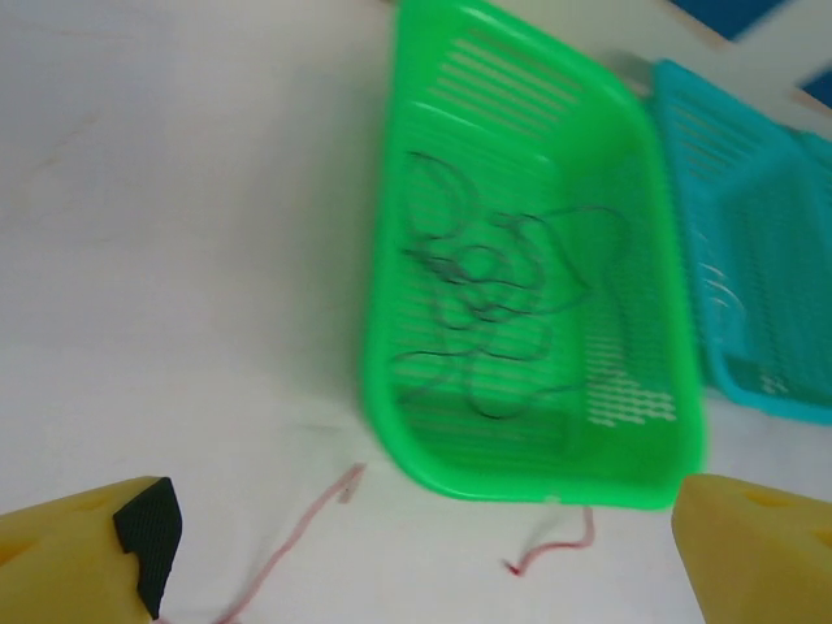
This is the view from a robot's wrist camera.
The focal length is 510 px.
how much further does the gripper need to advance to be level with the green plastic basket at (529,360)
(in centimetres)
29.8
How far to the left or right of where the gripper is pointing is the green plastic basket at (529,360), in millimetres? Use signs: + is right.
90
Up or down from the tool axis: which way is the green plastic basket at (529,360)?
down
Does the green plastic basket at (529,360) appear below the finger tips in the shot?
no
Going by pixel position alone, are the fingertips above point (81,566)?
yes
